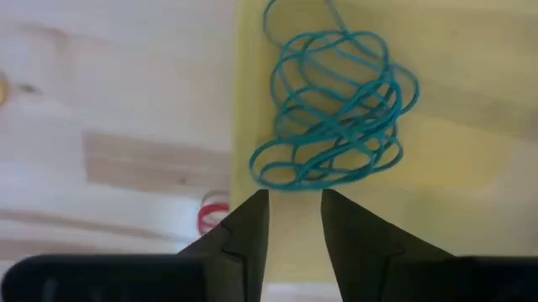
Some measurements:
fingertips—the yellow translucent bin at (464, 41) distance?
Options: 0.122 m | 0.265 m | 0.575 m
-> 0.122 m
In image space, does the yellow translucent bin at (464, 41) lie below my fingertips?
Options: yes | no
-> no
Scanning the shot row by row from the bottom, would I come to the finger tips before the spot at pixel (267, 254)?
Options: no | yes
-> no
